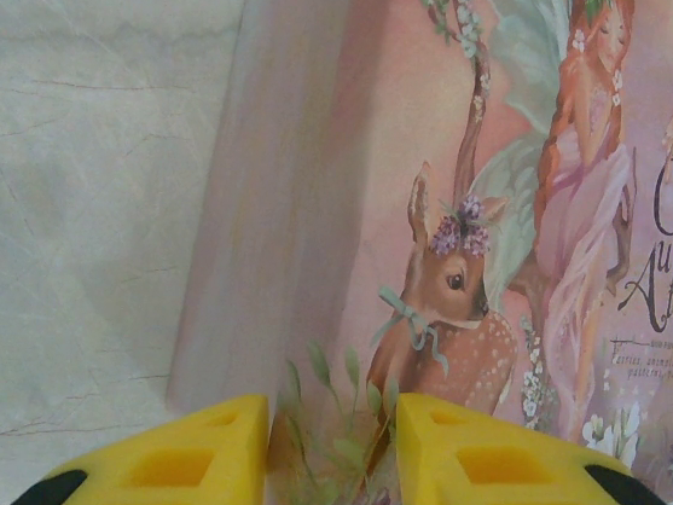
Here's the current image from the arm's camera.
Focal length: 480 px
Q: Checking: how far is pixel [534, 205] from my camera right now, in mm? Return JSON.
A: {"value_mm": 116}
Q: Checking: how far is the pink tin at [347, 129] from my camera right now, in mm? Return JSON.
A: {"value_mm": 87}
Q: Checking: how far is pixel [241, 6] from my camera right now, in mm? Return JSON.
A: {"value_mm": 156}
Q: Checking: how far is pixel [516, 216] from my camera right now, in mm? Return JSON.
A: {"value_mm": 112}
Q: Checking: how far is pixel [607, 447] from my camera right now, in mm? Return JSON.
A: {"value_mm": 150}
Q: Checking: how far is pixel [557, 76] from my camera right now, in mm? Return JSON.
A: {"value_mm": 116}
